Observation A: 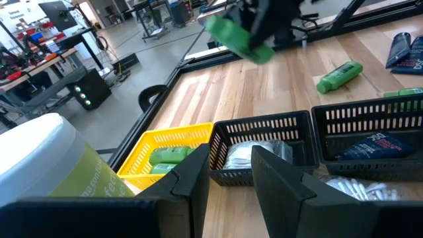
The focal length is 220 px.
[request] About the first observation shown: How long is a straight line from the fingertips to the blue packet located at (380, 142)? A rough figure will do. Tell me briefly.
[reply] It measures 27 centimetres.
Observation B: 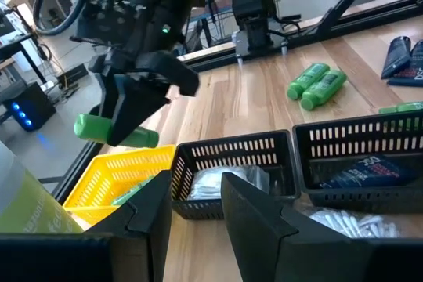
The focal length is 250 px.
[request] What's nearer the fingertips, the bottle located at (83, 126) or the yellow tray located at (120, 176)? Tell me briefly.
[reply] The nearer one: the bottle.
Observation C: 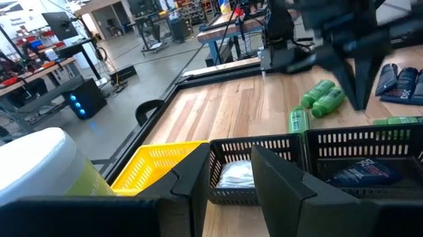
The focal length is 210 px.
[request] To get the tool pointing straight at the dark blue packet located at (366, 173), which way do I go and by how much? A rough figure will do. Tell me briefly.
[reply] Go 20 centimetres right and 11 centimetres down.
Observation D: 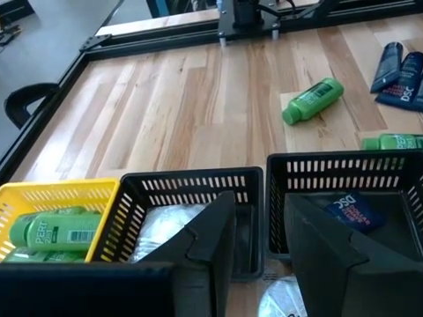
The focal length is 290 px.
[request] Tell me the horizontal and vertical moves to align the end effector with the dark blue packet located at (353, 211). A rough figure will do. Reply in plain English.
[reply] Needs 11 centimetres right and 9 centimetres down to point at the dark blue packet located at (353, 211).
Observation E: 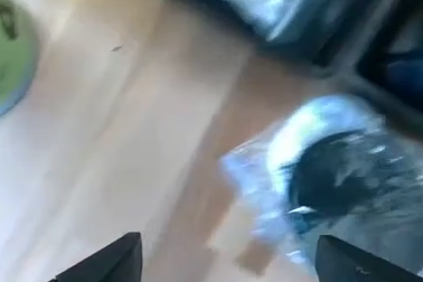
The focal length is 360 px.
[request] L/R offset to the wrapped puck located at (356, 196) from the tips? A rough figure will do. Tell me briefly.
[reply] For the wrapped puck located at (356, 196): 9 centimetres right.
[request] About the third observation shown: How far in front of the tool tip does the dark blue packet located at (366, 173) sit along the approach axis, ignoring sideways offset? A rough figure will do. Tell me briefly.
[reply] I'd say 15 centimetres.
